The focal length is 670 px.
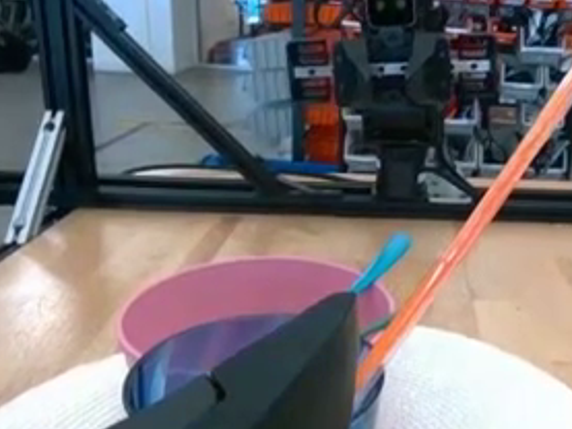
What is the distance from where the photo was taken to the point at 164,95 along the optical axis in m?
0.753

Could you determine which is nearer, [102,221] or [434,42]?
[434,42]

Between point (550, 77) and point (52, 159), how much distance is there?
183.7cm

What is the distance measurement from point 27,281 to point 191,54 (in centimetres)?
498.5

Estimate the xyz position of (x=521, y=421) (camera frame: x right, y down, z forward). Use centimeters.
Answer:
(14.0, 12.5, 38.4)

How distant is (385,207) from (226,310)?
0.352 m

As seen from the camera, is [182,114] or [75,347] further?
[182,114]

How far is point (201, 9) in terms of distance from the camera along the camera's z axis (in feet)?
17.583

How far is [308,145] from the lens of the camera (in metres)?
2.835

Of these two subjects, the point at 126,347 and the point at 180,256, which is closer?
the point at 126,347

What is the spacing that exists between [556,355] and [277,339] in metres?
0.427

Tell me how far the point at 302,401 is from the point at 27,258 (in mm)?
636

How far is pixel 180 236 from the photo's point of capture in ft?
2.341

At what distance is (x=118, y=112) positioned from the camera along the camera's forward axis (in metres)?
4.336

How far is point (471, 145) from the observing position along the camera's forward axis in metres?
2.306

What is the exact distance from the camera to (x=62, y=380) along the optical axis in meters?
0.462

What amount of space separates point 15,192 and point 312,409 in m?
0.798

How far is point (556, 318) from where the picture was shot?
1.678ft

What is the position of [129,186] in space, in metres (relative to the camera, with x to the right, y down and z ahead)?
(-0.172, -0.032, 0.821)

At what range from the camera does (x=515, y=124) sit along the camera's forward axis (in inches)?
88.52

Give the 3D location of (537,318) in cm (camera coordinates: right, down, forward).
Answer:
(20.2, 8.5, 51.3)

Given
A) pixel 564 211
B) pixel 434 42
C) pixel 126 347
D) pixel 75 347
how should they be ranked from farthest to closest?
pixel 564 211
pixel 434 42
pixel 75 347
pixel 126 347

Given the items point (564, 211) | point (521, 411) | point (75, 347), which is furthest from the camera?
point (564, 211)
